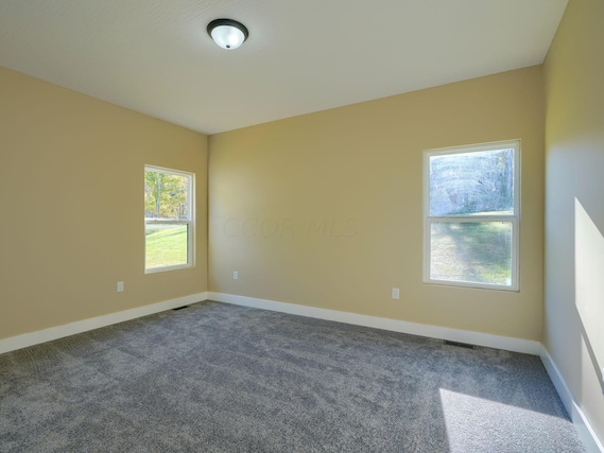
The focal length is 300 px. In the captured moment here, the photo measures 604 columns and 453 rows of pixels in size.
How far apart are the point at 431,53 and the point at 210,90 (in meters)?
2.21

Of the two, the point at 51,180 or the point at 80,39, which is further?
the point at 51,180

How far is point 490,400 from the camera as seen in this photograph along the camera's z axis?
212 centimetres

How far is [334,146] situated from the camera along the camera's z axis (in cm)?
382

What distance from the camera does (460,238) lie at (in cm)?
320

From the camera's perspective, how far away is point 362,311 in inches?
144

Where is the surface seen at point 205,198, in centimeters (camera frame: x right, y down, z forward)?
(-159, -45, 486)

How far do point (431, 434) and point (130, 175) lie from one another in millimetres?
4027

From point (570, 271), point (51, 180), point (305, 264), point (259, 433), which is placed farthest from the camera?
point (305, 264)

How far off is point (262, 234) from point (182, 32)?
269 cm

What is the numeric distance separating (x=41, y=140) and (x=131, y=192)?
104 centimetres

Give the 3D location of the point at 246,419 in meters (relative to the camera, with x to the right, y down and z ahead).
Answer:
(-0.34, 1.19, 1.84)

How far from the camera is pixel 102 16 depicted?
2081 millimetres

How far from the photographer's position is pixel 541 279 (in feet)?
9.30

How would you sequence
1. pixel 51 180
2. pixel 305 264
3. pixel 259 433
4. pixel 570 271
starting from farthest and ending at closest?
1. pixel 305 264
2. pixel 51 180
3. pixel 570 271
4. pixel 259 433

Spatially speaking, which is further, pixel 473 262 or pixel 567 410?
pixel 473 262

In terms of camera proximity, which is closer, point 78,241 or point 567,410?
point 567,410

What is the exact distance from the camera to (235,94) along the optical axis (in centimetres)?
338

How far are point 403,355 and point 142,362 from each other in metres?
2.33

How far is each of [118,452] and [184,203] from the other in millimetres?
3572

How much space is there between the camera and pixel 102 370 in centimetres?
238

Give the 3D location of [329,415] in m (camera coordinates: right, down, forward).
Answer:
(0.17, 1.19, 1.90)

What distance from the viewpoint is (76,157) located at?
325cm
